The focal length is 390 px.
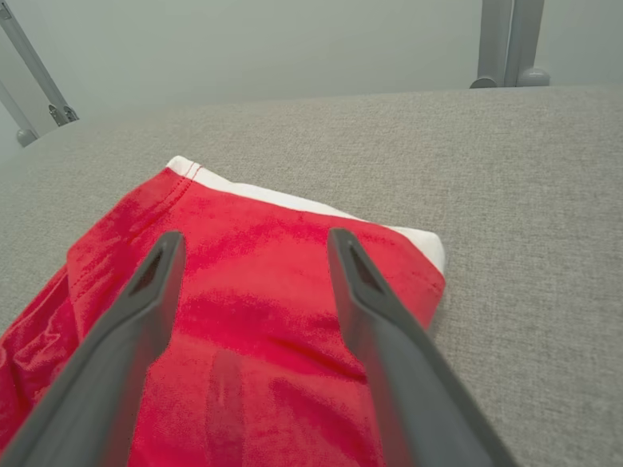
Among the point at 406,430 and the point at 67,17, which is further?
the point at 67,17

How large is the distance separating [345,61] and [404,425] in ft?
2.045

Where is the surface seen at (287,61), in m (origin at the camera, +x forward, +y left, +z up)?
(0.638, 0.039, 0.286)

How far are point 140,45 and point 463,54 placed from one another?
0.557 m

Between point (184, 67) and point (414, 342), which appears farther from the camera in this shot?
point (184, 67)

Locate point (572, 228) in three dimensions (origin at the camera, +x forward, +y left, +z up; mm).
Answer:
(216, -127, 3)

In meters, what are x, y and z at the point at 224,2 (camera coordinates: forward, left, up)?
(0.589, 0.137, 0.368)

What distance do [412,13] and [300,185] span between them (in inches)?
15.88

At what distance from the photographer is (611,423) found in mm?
158

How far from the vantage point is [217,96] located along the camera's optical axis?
0.729m

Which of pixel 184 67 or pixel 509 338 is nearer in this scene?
pixel 509 338

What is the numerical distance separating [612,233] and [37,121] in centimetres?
102.0

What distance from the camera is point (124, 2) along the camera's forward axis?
0.627m

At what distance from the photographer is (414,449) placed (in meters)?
0.067

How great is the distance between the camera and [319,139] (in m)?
0.316

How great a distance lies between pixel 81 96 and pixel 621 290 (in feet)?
3.285

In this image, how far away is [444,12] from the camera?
1.757 feet

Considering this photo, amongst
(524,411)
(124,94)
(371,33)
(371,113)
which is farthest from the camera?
(124,94)

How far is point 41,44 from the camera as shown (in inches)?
29.66

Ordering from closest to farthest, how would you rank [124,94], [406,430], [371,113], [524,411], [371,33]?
[406,430]
[524,411]
[371,113]
[371,33]
[124,94]

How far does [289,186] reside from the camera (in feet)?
0.906

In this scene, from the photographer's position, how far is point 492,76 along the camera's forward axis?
588 millimetres

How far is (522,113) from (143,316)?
0.978 ft
